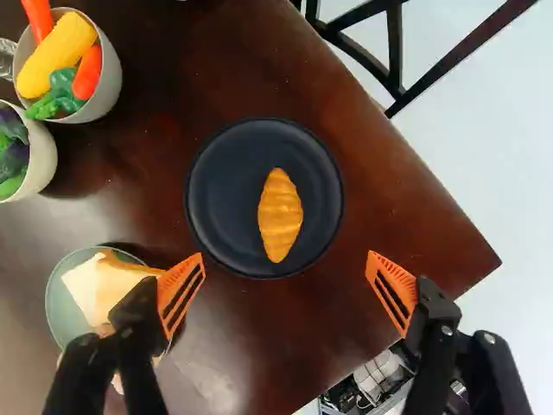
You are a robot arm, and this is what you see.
The distance from the camera to the orange-brown croissant comes out to 11.8 in.
End to end, the orange-brown croissant spans about 5.7 in.
To fit around the round dark plate at 231,168, the fingers should spread 10.0 in.
Side to side, the width of the orange-brown croissant is about 2.7 in.
The z-distance from the camera to the green plate at 66,319 is 14.9 in.
